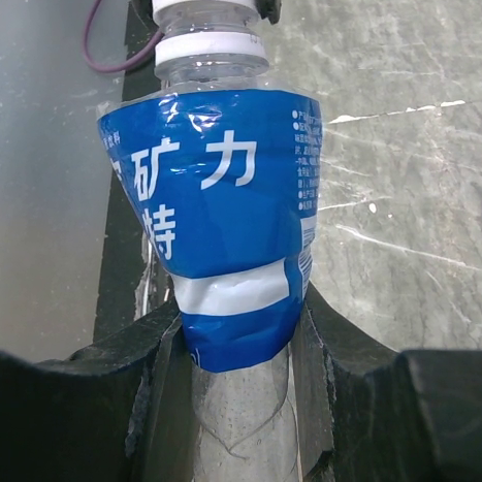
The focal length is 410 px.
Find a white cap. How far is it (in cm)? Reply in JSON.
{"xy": [203, 42], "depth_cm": 10.1}
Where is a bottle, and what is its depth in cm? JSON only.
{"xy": [215, 154], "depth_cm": 8.8}
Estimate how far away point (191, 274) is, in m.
0.090
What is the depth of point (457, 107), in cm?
33.1
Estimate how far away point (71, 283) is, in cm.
38.9
